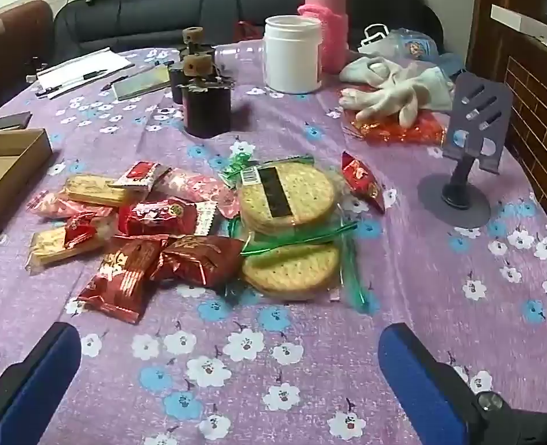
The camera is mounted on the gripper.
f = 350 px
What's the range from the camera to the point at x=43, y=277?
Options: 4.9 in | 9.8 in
9.8 in
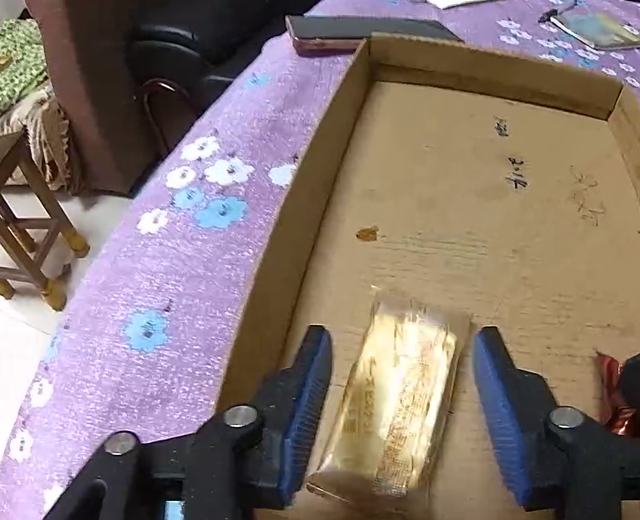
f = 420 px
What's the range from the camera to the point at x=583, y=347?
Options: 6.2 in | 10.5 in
6.2 in
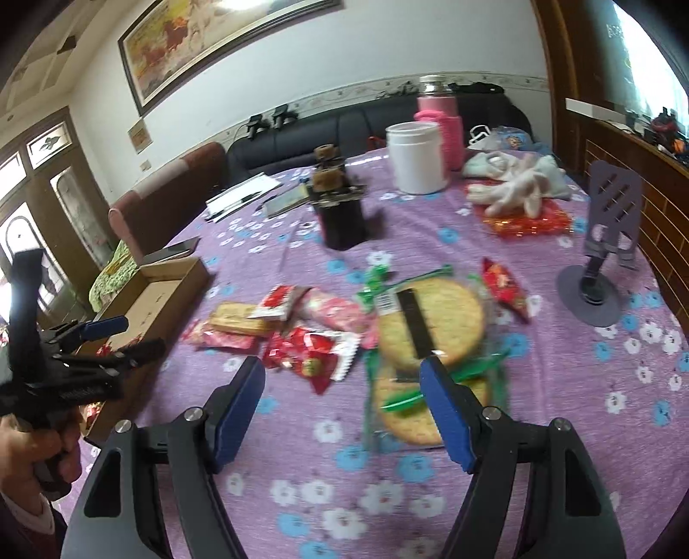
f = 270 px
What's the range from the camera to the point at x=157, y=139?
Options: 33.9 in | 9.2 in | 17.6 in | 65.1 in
65.1 in
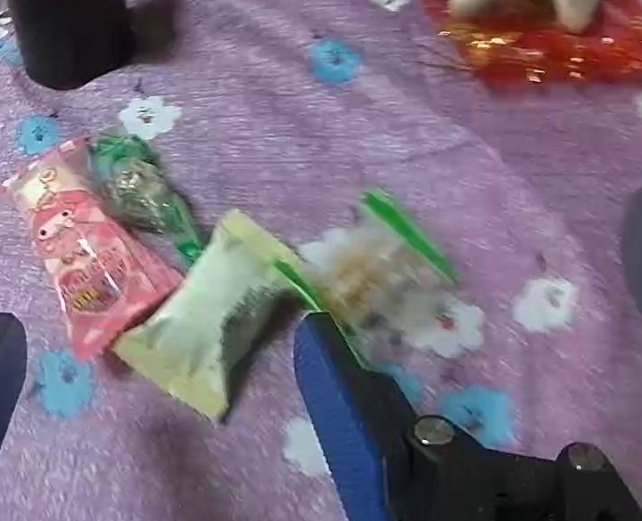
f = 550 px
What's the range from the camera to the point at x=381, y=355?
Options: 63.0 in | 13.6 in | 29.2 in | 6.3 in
6.3 in
